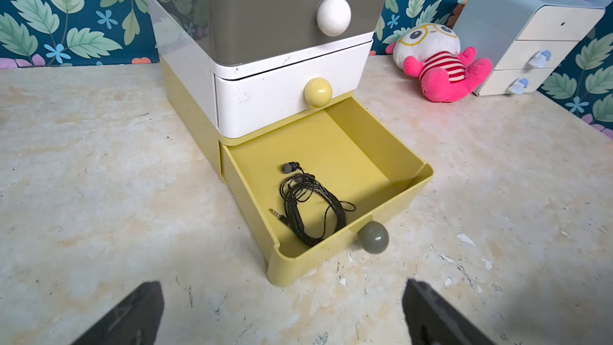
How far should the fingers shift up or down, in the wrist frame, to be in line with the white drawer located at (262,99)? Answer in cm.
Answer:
Up by 1.6 centimeters
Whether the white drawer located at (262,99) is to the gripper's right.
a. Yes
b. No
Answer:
b. No
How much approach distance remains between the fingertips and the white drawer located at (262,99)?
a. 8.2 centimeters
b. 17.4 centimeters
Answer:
b. 17.4 centimeters
